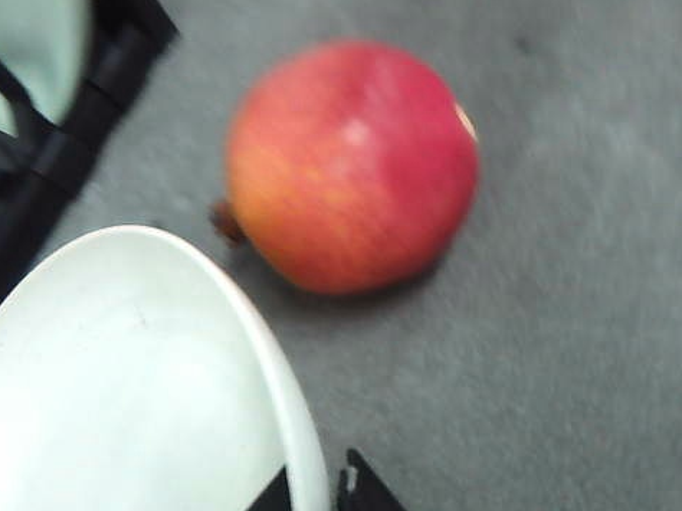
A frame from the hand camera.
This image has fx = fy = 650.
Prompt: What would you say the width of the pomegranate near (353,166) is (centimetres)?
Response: 7.7

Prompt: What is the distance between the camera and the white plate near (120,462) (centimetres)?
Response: 19.9

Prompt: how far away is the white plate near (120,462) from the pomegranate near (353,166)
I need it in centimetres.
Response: 11.2

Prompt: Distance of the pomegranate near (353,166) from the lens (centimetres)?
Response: 17.7

